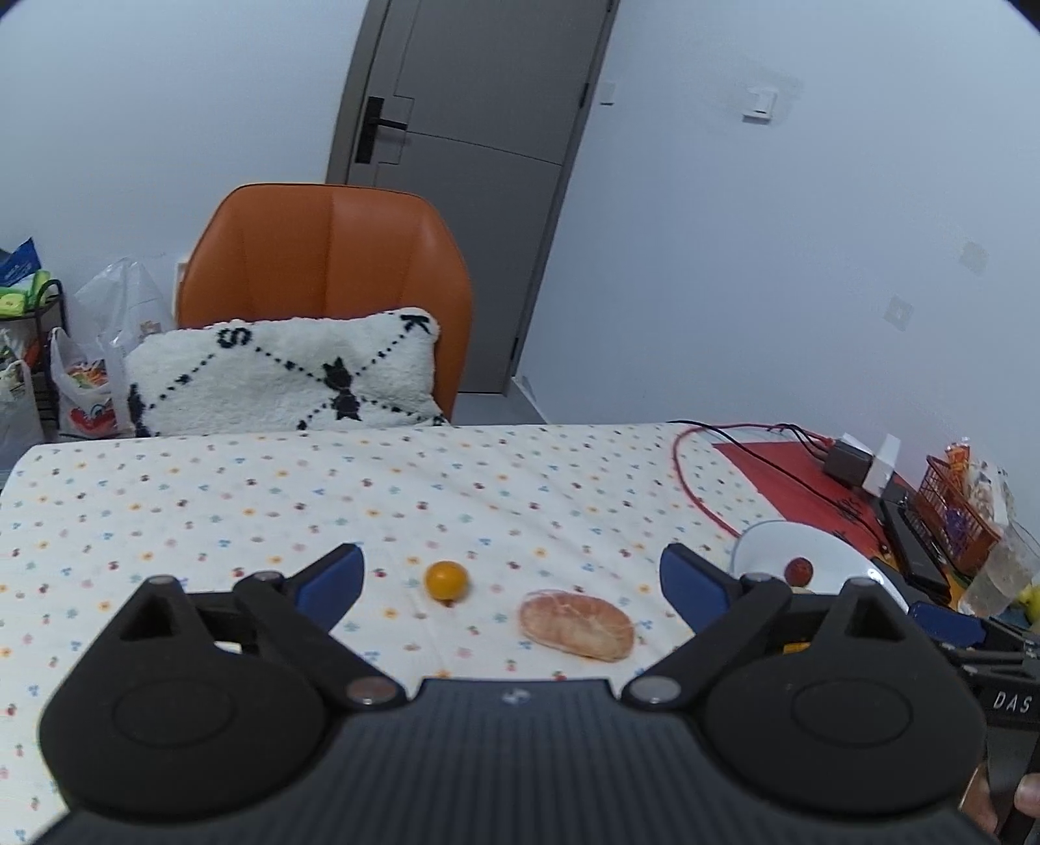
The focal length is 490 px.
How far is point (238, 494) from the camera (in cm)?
30.2
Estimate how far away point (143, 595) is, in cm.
7.3
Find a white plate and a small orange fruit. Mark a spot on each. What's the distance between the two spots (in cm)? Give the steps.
White plate: pixel (767, 546), depth ≈ 35.2 cm
Small orange fruit: pixel (446, 579), depth ≈ 27.3 cm
Offset in the image plane ≈ 24.8 cm
Depth offset = 35.2 - 27.3 = 7.9 cm
Distance = √(offset in the image plane² + depth offset²) = √(24.8² + 7.9²) = 26.0 cm
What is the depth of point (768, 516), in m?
0.444
